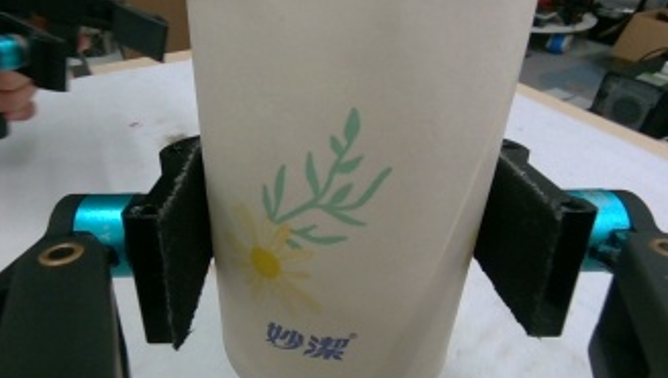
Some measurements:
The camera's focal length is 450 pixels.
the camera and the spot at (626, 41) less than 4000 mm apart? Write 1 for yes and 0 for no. 1
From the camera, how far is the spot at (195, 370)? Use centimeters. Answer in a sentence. The spot at (195, 370) is at a depth of 19.4 cm.
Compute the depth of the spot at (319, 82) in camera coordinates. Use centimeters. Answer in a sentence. Seen from the camera, the spot at (319, 82) lies at a depth of 6.4 cm.
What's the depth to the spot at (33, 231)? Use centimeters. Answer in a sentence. The spot at (33, 231) has a depth from the camera of 25.7 cm.
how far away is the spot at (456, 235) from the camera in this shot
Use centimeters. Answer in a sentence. The spot at (456, 235) appears at a camera distance of 8.2 cm.
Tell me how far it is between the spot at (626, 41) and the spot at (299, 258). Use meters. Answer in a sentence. The 3D distance between the spot at (626, 41) and the spot at (299, 258) comes to 2.770 m.
